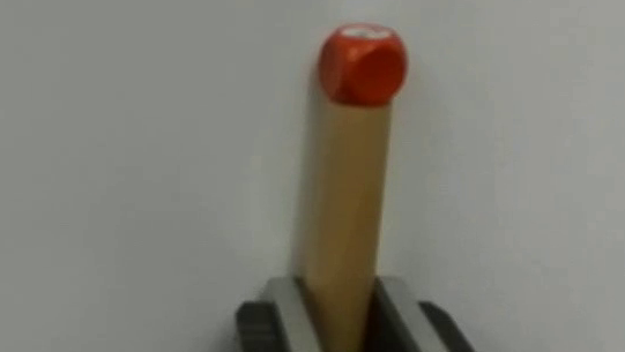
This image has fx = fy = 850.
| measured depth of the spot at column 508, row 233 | 6.8 inches |
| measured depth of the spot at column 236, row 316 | 6.4 inches |
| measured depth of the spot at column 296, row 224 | 6.5 inches |
